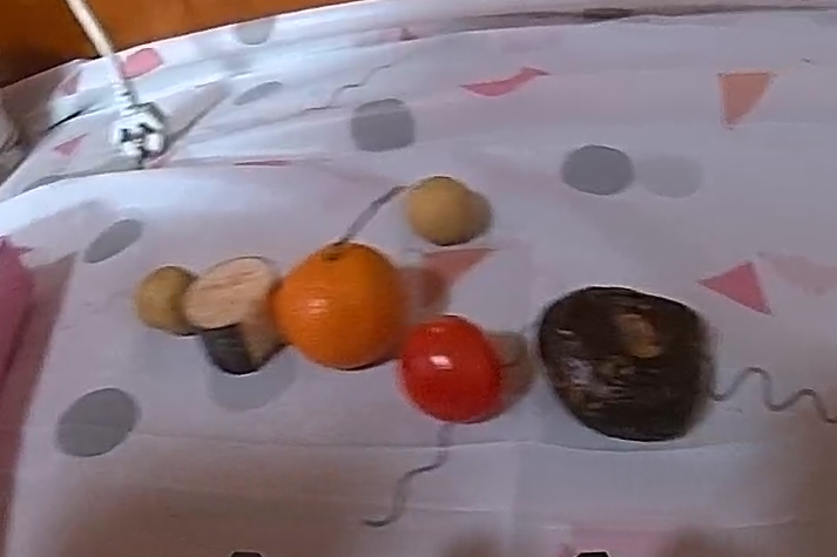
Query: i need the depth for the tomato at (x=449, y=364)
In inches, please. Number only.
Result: 7.6
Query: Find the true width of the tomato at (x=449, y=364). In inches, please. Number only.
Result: 1.1
